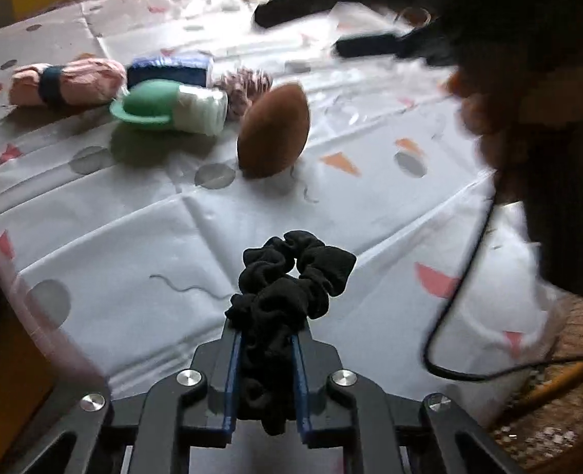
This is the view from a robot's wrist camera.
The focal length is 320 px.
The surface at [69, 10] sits 375 millimetres from the camera.
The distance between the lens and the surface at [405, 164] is 256 millimetres.
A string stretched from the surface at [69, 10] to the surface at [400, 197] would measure 666 millimetres.
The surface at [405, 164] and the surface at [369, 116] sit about 67 millimetres from each other.
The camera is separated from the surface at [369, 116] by 289 millimetres.
